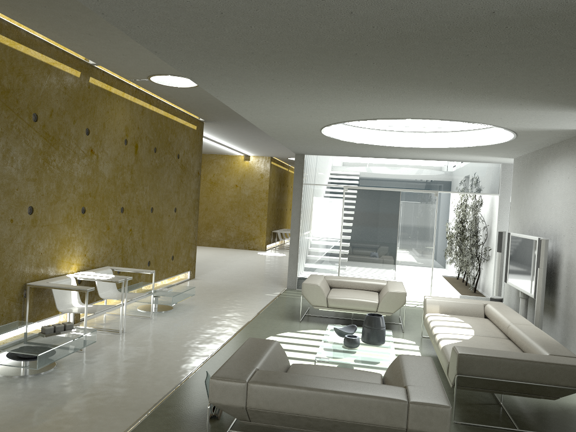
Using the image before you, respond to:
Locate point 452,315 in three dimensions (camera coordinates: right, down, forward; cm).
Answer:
(205, 125, 625)

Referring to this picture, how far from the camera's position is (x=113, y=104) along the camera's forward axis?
22.8 ft

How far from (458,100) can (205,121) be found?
6.89m

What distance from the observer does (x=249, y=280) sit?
10.8 m

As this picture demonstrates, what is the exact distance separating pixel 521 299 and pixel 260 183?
11.5 metres

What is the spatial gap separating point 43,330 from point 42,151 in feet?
6.59

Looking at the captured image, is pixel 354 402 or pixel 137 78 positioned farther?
pixel 137 78

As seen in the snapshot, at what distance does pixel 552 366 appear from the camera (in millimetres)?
3927

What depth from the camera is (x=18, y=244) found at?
525cm

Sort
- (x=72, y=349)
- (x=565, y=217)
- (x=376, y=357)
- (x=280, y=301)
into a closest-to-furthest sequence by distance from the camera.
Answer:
1. (x=72, y=349)
2. (x=376, y=357)
3. (x=565, y=217)
4. (x=280, y=301)

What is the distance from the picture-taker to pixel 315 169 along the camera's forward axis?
9920 mm

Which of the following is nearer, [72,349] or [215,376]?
[215,376]

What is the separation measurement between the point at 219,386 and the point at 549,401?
3318 mm

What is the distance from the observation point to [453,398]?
461 centimetres

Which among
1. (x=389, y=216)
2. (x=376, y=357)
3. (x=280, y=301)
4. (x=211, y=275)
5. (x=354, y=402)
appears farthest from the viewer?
(x=211, y=275)

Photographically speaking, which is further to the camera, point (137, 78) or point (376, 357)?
point (137, 78)

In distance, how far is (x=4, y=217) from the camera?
198 inches

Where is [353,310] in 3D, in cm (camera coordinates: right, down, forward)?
(93, 134, 709)

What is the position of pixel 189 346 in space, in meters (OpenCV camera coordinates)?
(-1.12, 1.49, 5.72)

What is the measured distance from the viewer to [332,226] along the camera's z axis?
988 cm

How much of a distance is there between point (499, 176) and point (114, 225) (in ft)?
22.4

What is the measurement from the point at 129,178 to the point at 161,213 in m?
1.34

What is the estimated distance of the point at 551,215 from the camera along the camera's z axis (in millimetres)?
6530
